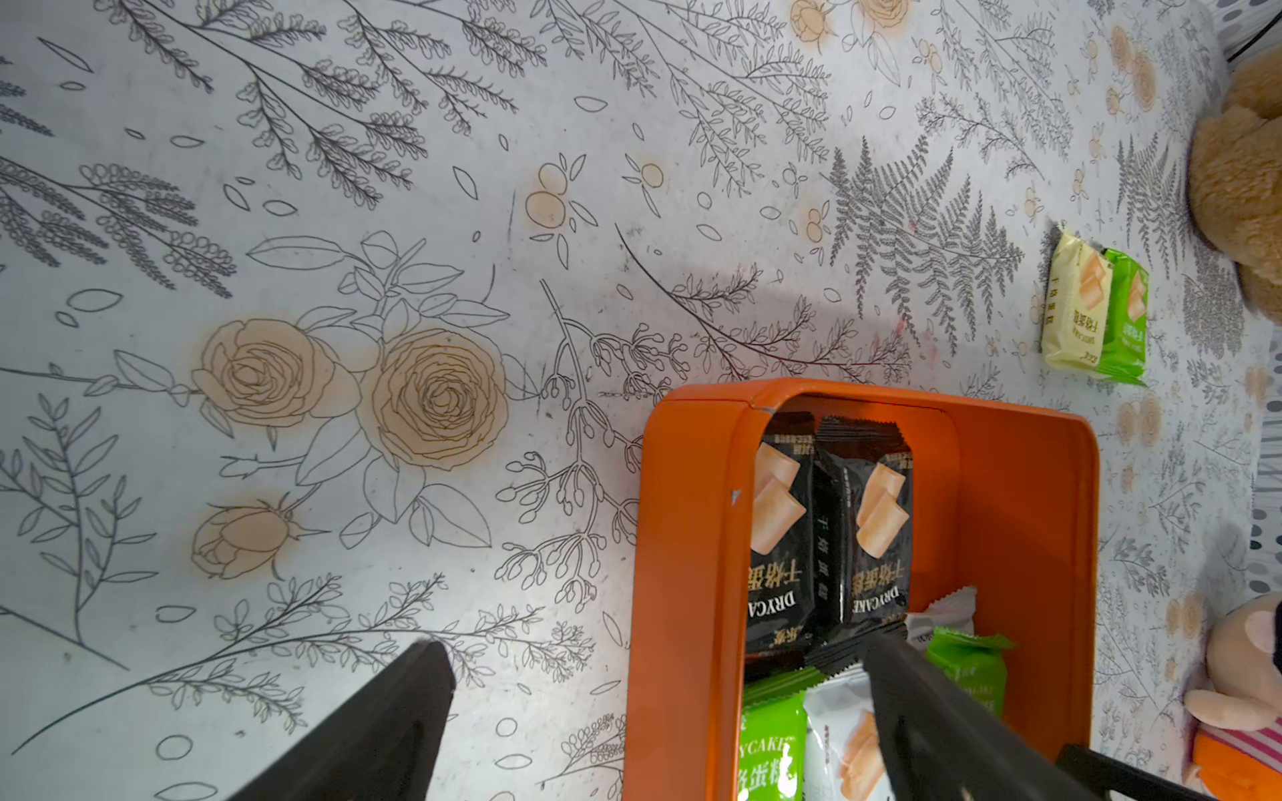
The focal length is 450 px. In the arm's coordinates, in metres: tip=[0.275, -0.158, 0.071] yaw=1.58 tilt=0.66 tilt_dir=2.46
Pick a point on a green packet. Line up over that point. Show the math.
Green packet: pixel (963, 655)
Going straight down, the gripper lands at: (564, 567)
Gap right in the picture: about 0.174 m
Gap up in the picture: about -0.055 m
Picture right, in the arm's axes = (cos(yaw), sin(yaw)) = (cos(1.58), sin(1.58)) = (-0.009, 1.000)
Picture up, in the arm's axes = (-sin(yaw), cos(yaw)) = (-1.000, -0.009)
Move = gap right * picture right + gap up * picture up = 0.174 * (-0.009, 1.000) + (-0.055) * (-1.000, -0.009) = (0.053, 0.174) m
Goal = tip + move = (0.275, -0.158) + (0.053, 0.174) = (0.328, 0.016) m
Distance to move = sqrt(0.053^2 + 0.174^2) = 0.182 m
Already lined up (within 0.02 m)? 0.182 >= 0.02, so no
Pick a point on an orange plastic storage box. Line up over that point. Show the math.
Orange plastic storage box: pixel (1003, 462)
Going straight down, the gripper lands at: (564, 567)
Gap right in the picture: about 0.212 m
Gap up in the picture: about 0.024 m
Picture right, in the arm's axes = (cos(yaw), sin(yaw)) = (cos(1.58), sin(1.58)) = (-0.009, 1.000)
Picture up, in the arm's axes = (-sin(yaw), cos(yaw)) = (-1.000, -0.009)
Move = gap right * picture right + gap up * picture up = 0.212 * (-0.009, 1.000) + 0.024 * (-1.000, -0.009) = (-0.026, 0.212) m
Goal = tip + move = (0.275, -0.158) + (-0.026, 0.212) = (0.249, 0.054) m
Distance to move = sqrt((-0.026)^2 + 0.212^2) = 0.214 m
Already lined up (within 0.02 m)? 0.214 >= 0.02, so no
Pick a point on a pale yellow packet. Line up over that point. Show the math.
Pale yellow packet: pixel (1079, 288)
Going straight down, the gripper lands at: (564, 567)
Gap right in the picture: about 0.312 m
Gap up in the picture: about 0.116 m
Picture right, in the arm's axes = (cos(yaw), sin(yaw)) = (cos(1.58), sin(1.58)) = (-0.009, 1.000)
Picture up, in the arm's axes = (-sin(yaw), cos(yaw)) = (-1.000, -0.009)
Move = gap right * picture right + gap up * picture up = 0.312 * (-0.009, 1.000) + 0.116 * (-1.000, -0.009) = (-0.119, 0.311) m
Goal = tip + move = (0.275, -0.158) + (-0.119, 0.311) = (0.156, 0.153) m
Distance to move = sqrt((-0.119)^2 + 0.311^2) = 0.333 m
Already lined up (within 0.02 m)? 0.333 >= 0.02, so no
